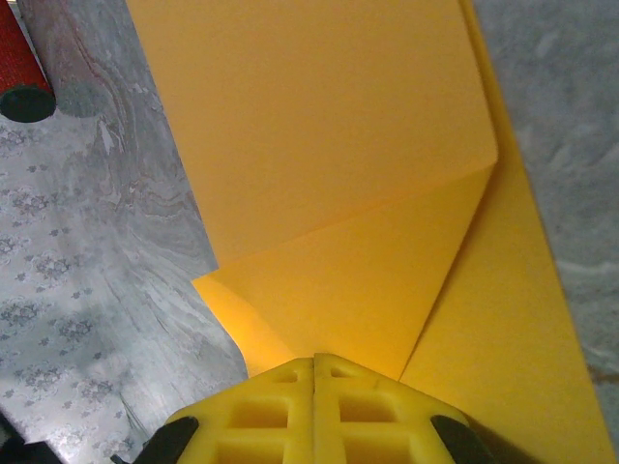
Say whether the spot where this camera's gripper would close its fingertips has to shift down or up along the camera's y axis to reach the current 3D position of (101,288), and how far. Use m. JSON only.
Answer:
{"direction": "down", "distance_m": 0.030}

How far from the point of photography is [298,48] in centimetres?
6.8

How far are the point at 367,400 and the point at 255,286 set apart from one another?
0.164 ft

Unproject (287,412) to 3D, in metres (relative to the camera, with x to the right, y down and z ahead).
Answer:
(-0.004, 0.032, 0.067)

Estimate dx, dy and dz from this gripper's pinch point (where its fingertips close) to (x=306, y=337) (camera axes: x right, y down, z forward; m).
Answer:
(-0.002, -0.008, 0.004)

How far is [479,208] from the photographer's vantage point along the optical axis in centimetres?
5.1

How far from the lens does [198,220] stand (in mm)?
134

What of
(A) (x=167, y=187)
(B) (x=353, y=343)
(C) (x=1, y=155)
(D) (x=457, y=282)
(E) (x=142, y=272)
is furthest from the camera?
(C) (x=1, y=155)

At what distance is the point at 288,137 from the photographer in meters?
0.078

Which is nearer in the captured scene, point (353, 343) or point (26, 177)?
point (353, 343)

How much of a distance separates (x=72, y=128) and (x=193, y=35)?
0.243 metres

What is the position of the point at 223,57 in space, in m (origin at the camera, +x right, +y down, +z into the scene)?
(-0.020, -0.041, 0.087)

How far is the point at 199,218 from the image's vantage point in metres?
0.133

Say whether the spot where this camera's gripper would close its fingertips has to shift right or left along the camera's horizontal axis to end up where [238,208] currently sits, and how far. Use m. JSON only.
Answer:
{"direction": "left", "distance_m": 0.021}

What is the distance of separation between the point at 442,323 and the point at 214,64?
77 mm

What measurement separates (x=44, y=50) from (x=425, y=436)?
13.74 inches

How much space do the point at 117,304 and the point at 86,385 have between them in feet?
1.337

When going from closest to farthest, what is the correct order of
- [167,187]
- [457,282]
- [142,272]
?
[457,282] → [167,187] → [142,272]

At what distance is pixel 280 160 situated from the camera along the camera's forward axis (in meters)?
0.083

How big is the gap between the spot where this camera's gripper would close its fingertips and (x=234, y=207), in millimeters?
50

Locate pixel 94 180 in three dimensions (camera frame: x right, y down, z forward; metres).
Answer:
(-0.156, -0.038, 0.271)

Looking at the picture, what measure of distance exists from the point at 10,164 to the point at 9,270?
0.175 meters

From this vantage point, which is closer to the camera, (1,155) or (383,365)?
(383,365)

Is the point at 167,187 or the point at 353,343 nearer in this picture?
the point at 353,343

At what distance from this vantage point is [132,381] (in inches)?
18.25

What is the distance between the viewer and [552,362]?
4.9 centimetres

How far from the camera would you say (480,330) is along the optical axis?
5.7 centimetres
